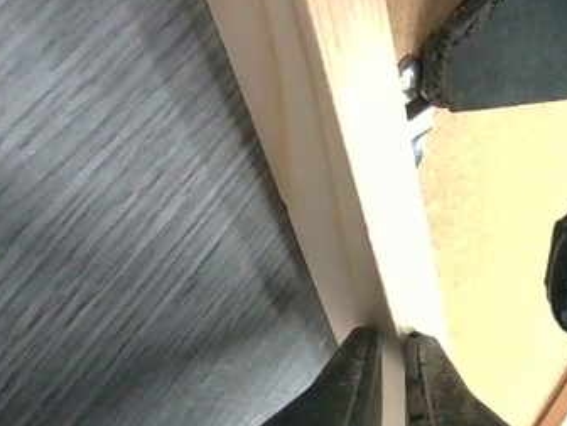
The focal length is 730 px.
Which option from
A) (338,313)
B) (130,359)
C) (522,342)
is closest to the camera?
(130,359)

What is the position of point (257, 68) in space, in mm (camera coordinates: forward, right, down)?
(107, -3, -20)

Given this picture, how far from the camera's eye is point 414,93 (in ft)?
0.447

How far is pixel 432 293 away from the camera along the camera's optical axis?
141mm

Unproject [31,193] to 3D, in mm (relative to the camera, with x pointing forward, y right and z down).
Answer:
(97, -31, -2)

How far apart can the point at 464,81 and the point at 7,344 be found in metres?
0.086

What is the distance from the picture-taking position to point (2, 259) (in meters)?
0.097

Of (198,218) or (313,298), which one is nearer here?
(198,218)

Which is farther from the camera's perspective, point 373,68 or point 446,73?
point 446,73

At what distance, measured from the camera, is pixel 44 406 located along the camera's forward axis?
0.110m

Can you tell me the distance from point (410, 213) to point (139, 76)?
0.164 ft

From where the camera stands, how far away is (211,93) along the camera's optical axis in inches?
4.42

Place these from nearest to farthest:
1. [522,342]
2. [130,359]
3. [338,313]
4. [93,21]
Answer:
[93,21]
[130,359]
[338,313]
[522,342]

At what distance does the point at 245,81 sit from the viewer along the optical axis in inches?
4.41

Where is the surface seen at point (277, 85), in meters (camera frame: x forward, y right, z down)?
(0.106, 0.000, -0.018)

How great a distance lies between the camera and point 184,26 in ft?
0.343

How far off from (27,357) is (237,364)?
44 mm

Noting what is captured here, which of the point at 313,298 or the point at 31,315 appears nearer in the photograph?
the point at 31,315

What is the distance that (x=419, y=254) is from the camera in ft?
0.432

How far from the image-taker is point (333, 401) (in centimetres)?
10.0

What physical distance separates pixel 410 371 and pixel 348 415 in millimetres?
23

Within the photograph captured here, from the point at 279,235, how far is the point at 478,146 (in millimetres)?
55
